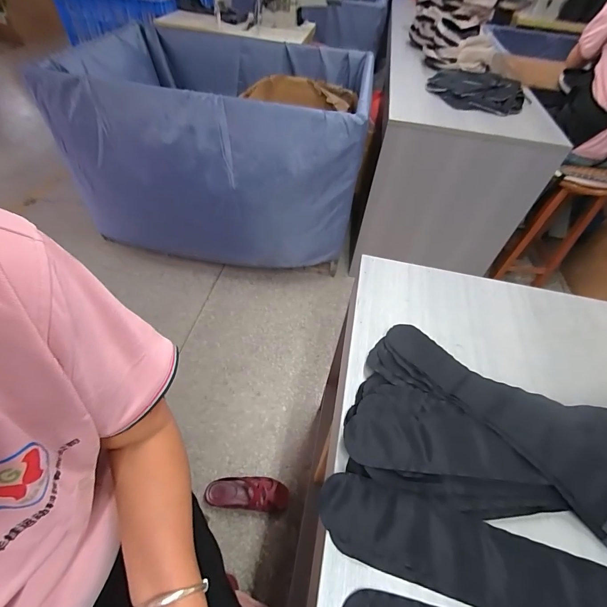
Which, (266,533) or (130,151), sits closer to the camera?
(266,533)

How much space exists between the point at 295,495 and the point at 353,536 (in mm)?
746

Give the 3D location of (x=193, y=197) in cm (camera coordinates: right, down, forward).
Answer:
(-43.8, -42.3, 132.4)

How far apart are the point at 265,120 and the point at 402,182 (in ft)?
1.87

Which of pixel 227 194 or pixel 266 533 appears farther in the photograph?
pixel 227 194

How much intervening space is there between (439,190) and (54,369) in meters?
1.38

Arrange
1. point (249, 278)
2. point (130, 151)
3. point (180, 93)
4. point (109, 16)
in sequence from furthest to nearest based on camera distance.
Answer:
point (109, 16), point (249, 278), point (130, 151), point (180, 93)

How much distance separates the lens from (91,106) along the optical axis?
1.13m

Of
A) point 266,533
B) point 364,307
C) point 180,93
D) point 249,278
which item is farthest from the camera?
point 249,278

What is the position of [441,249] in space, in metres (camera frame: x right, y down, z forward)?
(0.618, -0.240, 1.486)

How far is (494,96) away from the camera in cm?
119.3

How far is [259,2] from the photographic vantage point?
5.423 feet

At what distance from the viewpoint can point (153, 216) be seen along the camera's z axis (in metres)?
1.44

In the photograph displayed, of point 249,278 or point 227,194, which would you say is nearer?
point 227,194

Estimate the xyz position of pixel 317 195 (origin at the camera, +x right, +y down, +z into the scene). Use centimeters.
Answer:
(5.4, -40.1, 123.4)

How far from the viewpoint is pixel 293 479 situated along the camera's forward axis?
3.469ft

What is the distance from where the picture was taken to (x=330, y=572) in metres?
0.35

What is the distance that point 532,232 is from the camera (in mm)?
1531

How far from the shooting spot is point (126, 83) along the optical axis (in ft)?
3.56

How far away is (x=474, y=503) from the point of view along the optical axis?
38.3cm

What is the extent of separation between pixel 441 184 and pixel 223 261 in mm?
957

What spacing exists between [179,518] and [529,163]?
53.72 inches

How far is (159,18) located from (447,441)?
2265 millimetres
